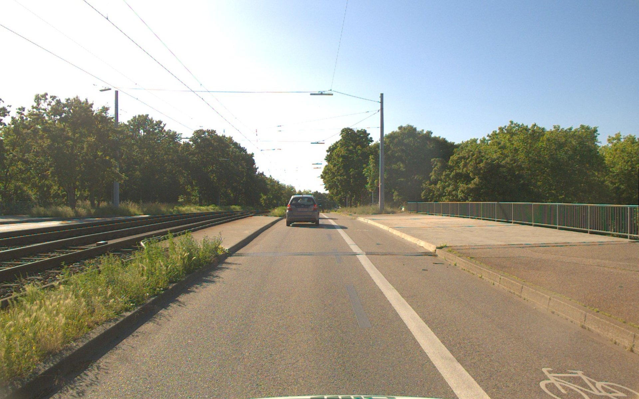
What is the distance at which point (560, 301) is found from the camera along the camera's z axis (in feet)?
24.3

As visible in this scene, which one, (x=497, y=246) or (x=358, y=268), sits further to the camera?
(x=497, y=246)

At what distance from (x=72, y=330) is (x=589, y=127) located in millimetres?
65195

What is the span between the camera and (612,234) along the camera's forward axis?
683 inches

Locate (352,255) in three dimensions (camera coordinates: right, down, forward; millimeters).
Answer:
(708, 1435, 13590)

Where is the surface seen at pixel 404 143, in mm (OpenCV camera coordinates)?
(9317, -5862, 63106)

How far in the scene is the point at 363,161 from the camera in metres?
68.5

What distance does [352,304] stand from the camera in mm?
7606

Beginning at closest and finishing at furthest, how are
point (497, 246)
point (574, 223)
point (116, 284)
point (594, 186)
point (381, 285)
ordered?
point (116, 284) < point (381, 285) < point (497, 246) < point (574, 223) < point (594, 186)

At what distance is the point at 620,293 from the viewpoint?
764 centimetres

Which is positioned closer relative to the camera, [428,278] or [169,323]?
[169,323]

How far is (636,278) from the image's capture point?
8.78 metres

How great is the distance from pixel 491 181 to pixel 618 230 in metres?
23.9

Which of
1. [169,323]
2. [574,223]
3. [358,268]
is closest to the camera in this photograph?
[169,323]

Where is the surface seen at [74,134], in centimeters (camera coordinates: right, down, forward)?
(-1870, -443, 4016)

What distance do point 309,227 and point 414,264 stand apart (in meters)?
12.9

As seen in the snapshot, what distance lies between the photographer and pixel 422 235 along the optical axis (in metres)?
18.1

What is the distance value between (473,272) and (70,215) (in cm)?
3461

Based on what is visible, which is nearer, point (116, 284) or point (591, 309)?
point (591, 309)

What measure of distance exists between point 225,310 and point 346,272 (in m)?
3.97

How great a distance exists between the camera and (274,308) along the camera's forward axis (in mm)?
7211

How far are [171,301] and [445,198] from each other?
3884 centimetres

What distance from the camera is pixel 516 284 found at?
902 centimetres
